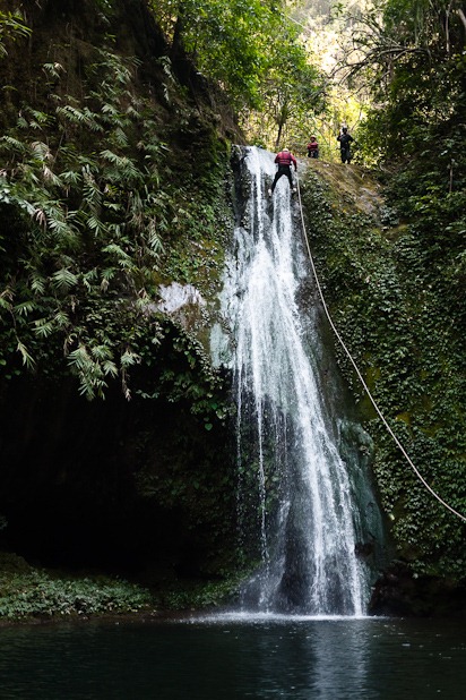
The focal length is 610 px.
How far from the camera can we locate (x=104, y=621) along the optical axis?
28.7 feet

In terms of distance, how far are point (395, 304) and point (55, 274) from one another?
21.1 ft

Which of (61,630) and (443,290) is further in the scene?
(443,290)

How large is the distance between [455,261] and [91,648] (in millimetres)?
9483

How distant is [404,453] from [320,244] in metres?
5.71

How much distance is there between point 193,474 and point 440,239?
691 cm

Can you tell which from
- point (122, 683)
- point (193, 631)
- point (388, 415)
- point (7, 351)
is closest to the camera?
point (122, 683)

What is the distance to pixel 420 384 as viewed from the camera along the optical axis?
11.0 m

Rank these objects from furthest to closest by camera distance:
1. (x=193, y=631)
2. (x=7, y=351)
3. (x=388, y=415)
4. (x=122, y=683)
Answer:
(x=388, y=415) → (x=7, y=351) → (x=193, y=631) → (x=122, y=683)

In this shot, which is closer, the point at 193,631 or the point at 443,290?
the point at 193,631

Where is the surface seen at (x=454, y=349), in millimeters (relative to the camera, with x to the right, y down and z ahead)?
(4031, -10, 11156)

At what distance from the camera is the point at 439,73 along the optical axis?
50.9 ft

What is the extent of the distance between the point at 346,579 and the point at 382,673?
4.44 meters

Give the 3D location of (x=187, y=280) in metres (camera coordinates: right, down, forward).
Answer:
(-0.87, -1.33, 11.66)

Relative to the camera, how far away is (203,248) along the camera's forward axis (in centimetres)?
1261

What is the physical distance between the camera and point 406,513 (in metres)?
9.89

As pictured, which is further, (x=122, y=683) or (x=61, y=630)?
(x=61, y=630)

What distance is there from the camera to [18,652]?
19.9ft

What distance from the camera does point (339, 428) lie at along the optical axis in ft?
36.0

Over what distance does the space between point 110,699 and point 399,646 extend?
351cm

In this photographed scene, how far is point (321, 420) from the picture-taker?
1105cm

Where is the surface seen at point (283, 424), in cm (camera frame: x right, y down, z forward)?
(90, 133, 1098)

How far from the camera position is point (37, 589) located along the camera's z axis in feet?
30.1
